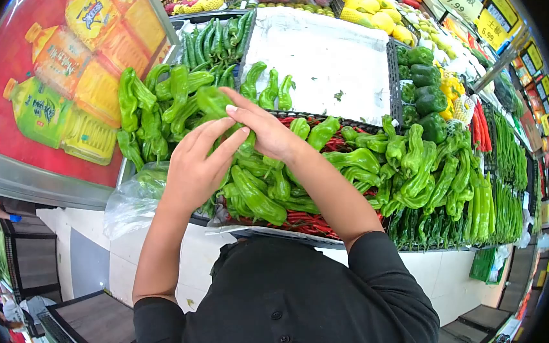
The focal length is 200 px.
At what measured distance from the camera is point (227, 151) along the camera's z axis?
241mm

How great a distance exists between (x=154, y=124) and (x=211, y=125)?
22.0 centimetres

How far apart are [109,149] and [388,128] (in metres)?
0.697

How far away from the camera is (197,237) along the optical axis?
53.23 inches

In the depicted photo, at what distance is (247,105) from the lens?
0.939 feet

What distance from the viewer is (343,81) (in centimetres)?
60.8

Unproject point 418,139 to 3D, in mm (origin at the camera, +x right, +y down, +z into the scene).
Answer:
(344, -75, 378)

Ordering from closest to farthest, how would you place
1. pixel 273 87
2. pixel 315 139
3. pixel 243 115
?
pixel 243 115 → pixel 315 139 → pixel 273 87

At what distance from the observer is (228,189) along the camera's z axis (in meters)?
0.472

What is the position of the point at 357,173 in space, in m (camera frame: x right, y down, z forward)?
(0.197, 0.003, 0.440)

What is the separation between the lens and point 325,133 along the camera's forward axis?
1.519 feet

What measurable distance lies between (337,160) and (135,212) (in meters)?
0.444

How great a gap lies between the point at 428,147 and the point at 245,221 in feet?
1.851

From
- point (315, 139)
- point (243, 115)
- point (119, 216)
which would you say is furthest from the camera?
point (315, 139)

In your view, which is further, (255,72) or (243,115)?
(255,72)

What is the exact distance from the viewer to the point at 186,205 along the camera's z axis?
9.98 inches

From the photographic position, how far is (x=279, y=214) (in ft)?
1.583

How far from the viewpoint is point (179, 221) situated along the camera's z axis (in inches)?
10.17

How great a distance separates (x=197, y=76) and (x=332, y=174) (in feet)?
1.360

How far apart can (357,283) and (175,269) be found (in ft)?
1.007

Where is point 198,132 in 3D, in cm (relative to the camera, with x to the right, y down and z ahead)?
(-9.7, -5.0, 23.9)

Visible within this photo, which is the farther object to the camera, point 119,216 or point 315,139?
point 315,139

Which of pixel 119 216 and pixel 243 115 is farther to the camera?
pixel 119 216
